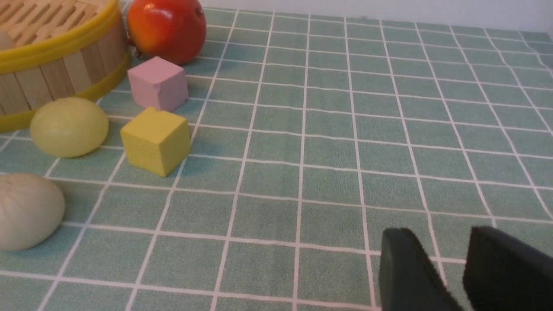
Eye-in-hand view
Question: Which is closest to the camera between pixel (379, 68) and pixel (168, 147)?
Answer: pixel (168, 147)

Question: Depth to pixel (529, 255), please. (in meters) Just the number.
Answer: 0.093

Question: Which is nearer in depth, pixel (381, 219) or pixel (356, 87)?
Answer: pixel (381, 219)

Question: How far is pixel (190, 195) from me, looking through this camera? (in meters) Just the number.
Answer: 0.289

Question: Quick one: depth of pixel (449, 186)? (in meters) Just the number.
Answer: 0.313

